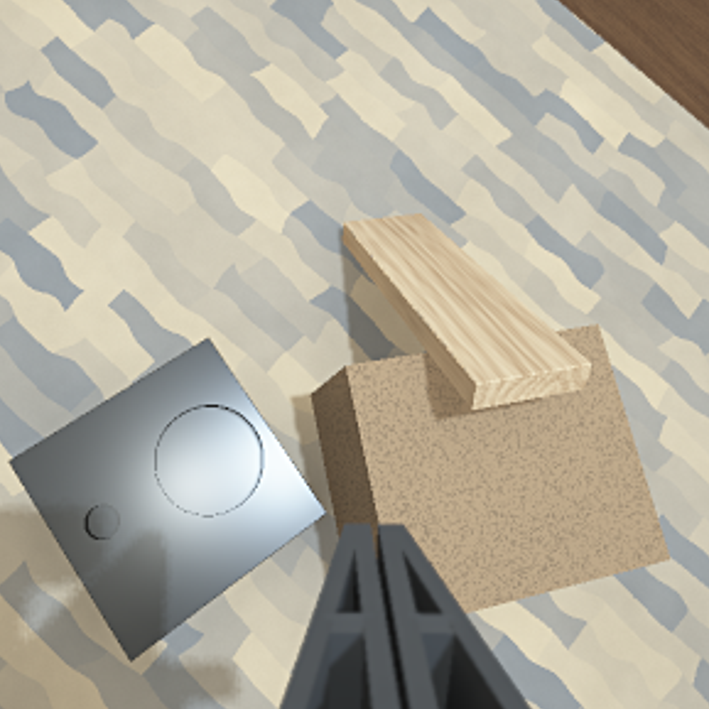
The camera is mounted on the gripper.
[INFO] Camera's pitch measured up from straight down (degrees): 19
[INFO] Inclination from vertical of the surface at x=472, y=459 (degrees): 90
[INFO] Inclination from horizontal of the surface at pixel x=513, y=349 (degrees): 44
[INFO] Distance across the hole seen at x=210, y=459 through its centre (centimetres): 5
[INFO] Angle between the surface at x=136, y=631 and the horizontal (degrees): 0
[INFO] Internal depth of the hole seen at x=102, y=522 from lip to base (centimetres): 1
